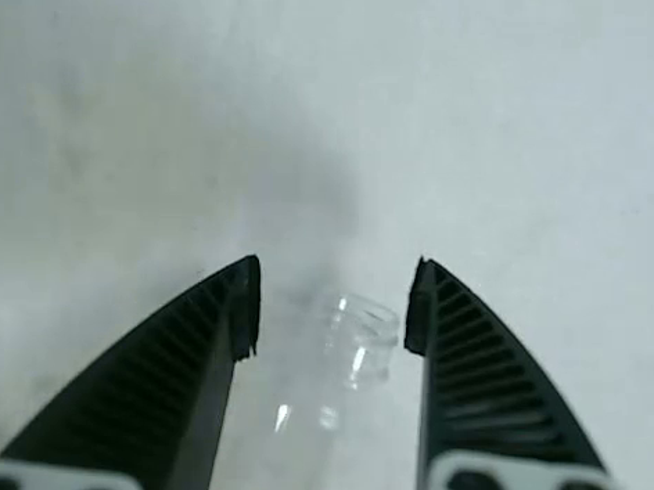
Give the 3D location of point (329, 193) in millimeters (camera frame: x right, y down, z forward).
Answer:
(1, -13, 152)

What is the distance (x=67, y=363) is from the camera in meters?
0.15

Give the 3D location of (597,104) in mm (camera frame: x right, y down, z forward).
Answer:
(68, -35, 158)

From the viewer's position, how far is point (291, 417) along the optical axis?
0.525 ft

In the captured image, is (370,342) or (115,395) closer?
(115,395)

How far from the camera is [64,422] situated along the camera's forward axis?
0.295 feet

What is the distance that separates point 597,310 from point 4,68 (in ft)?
0.52

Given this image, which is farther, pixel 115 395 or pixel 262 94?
pixel 262 94

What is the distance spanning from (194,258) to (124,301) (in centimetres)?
2.0

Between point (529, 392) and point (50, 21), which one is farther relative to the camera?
point (50, 21)

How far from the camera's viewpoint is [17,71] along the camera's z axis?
135 mm

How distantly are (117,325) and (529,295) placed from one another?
10.5cm

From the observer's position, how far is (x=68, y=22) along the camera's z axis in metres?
0.14

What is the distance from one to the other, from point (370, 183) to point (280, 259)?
2.9 cm

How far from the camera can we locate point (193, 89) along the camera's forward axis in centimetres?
14.2

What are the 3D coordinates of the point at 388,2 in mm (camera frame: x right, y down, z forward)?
(14, -57, 144)

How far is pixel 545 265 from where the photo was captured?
0.542ft

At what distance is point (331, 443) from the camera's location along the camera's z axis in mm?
163

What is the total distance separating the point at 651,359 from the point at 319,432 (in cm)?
9.3

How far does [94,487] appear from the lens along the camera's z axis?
77 mm

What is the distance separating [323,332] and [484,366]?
0.06m
